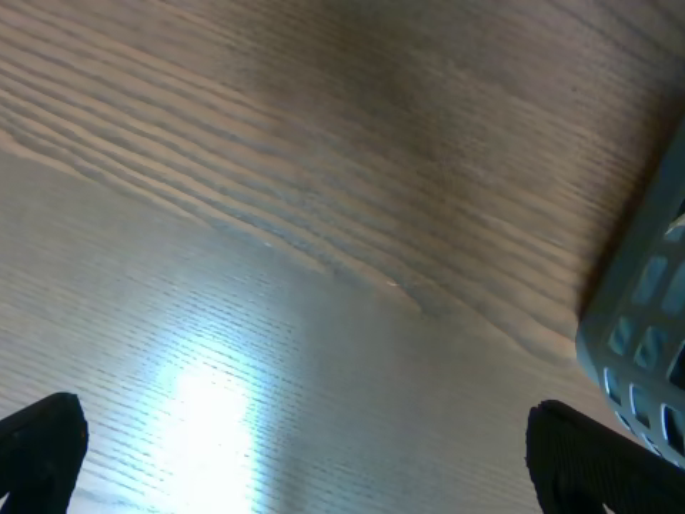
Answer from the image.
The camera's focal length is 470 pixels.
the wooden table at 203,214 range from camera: 27.3 cm
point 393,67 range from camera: 27.6 cm
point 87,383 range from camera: 27.7 cm
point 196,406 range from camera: 28.7 cm
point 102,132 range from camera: 26.0 cm
